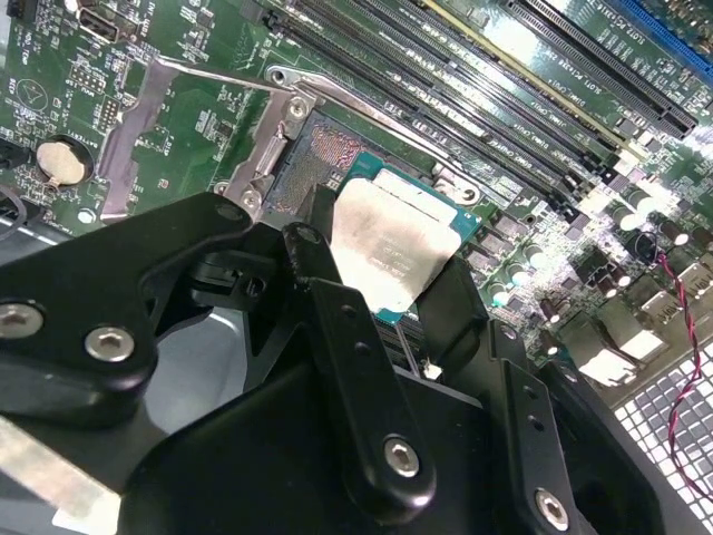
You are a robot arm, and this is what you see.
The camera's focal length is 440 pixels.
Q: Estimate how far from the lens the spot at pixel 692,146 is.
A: Its depth is about 18.2 cm.
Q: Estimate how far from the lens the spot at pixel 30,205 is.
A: Its depth is about 20.6 cm.
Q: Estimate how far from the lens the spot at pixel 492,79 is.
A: Its depth is about 17.0 cm.
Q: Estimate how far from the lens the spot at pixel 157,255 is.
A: Its depth is about 8.3 cm.
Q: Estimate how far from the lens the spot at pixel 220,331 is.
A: Its depth is about 22.6 cm.
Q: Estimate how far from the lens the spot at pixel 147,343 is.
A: Its depth is about 6.5 cm.
